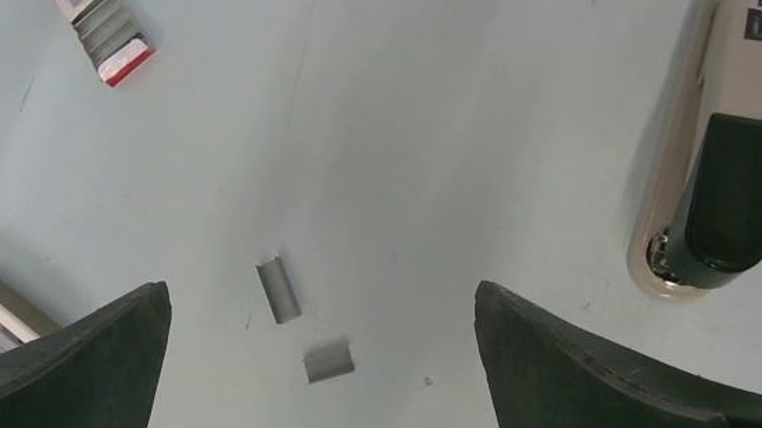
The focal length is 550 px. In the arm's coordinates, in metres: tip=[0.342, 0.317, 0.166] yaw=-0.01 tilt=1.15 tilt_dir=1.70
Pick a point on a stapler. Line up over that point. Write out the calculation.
Stapler: at (696, 241)
Where the gripper would land: (409, 328)
Gap right in the picture ≈ 0.119 m
Gap up in the picture ≈ 0.025 m
Picture right, in the arm's axes = (cos(yaw), sin(yaw)) = (cos(-0.01), sin(-0.01)) = (1.000, -0.010)
Picture up, in the arm's axes = (-sin(yaw), cos(yaw)) = (0.010, 1.000)
Move = gap right × picture right + gap up × picture up = 0.119 × (1.000, -0.010) + 0.025 × (0.010, 1.000) = (0.119, 0.024) m
Goal = tip + move = (0.342, 0.317) + (0.119, 0.024) = (0.461, 0.341) m
Length of the move = √(0.119² + 0.024²) = 0.121 m
Already lined up (within 0.02 m)? 0.121 ≥ 0.02, so no
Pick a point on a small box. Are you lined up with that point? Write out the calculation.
Small box: at (110, 35)
Where the gripper would land: (409, 328)
Gap right in the picture ≈ -0.193 m
Gap up in the picture ≈ 0.203 m
Picture right, in the arm's axes = (cos(yaw), sin(yaw)) = (cos(-0.01), sin(-0.01)) = (1.000, -0.010)
Picture up, in the arm's axes = (-sin(yaw), cos(yaw)) = (0.010, 1.000)
Move = gap right × picture right + gap up × picture up = -0.193 × (1.000, -0.010) + 0.203 × (0.010, 1.000) = (-0.191, 0.205) m
Goal = tip + move = (0.342, 0.317) + (-0.191, 0.205) = (0.151, 0.522) m
Length of the move = √((-0.191)² + 0.205²) = 0.280 m
Lined up (within 0.02 m)? 0.280 ≥ 0.02, so no
